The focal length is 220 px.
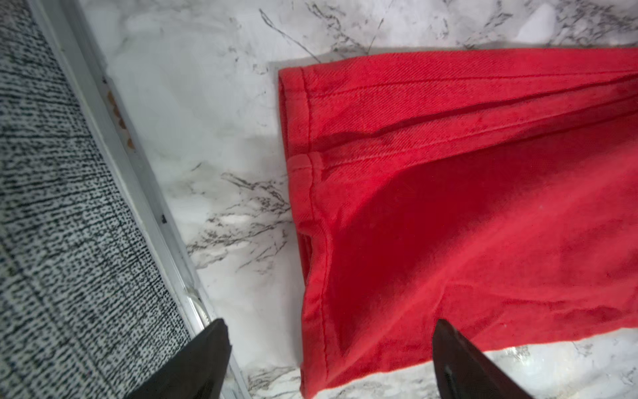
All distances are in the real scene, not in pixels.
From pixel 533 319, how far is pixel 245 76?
27.6 centimetres

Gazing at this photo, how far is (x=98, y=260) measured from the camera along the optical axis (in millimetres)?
158

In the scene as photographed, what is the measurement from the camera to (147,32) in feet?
0.39

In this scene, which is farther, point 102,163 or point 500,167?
point 102,163

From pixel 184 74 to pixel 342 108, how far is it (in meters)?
0.09

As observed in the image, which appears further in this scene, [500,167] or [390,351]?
[390,351]

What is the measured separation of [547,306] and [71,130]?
38.5 cm

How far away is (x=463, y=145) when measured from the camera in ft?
0.47

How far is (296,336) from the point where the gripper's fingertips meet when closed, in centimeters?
9.6

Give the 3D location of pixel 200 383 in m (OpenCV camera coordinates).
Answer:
(-0.046, 0.062, 0.082)

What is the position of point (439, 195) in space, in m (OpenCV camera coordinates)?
(0.073, -0.005, 0.143)

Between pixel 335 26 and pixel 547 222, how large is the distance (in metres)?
0.19

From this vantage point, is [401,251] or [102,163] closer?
[401,251]

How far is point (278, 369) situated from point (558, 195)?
0.23 metres

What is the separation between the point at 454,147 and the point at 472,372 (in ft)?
0.39

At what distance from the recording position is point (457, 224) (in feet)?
0.44

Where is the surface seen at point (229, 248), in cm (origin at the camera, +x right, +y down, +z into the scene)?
(-6.6, 2.9, 15.2)

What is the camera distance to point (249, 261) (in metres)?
0.16

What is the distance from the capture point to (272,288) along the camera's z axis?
0.534ft

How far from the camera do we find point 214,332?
0.290 ft

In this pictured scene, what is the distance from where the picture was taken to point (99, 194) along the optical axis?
0.17 m

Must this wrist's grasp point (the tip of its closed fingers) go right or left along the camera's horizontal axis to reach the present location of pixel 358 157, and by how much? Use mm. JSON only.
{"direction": "right", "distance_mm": 19}

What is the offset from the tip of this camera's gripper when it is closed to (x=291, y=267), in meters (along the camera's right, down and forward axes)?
(-0.024, -0.007, 0.065)

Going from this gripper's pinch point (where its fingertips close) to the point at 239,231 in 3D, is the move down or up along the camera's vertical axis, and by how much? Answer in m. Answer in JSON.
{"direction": "up", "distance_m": 0.033}

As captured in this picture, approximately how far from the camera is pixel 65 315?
0.13 m
